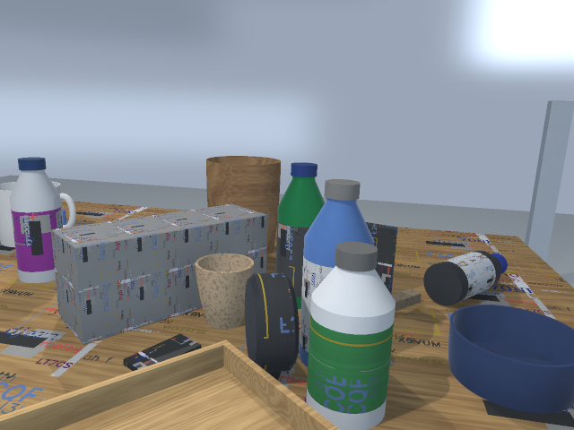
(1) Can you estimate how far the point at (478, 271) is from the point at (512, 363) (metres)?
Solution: 0.213
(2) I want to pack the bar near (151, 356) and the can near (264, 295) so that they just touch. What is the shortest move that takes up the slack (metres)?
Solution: 0.043
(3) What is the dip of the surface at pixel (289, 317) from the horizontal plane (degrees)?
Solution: 60
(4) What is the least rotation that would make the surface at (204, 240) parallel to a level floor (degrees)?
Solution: 90
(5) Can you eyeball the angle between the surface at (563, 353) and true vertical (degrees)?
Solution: 6
